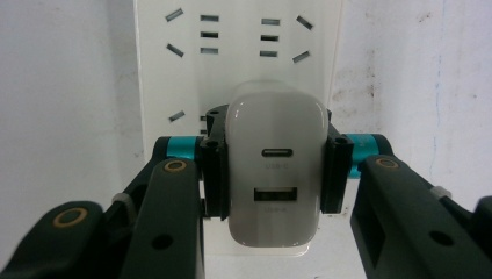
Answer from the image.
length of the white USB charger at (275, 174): 0.060 m
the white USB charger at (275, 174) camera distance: 0.089 m
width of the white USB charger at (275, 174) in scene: 0.032 m
